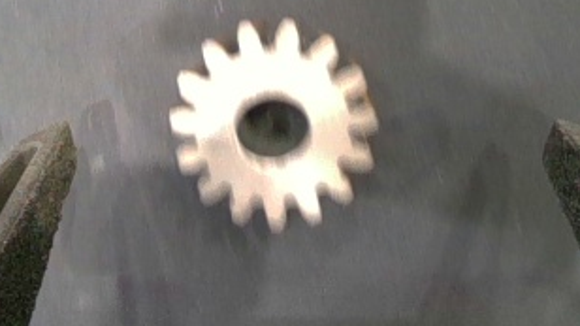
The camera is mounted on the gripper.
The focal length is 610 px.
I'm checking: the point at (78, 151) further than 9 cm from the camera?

Yes

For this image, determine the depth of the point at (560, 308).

About 16.3 cm

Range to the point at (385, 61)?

About 14.4 cm

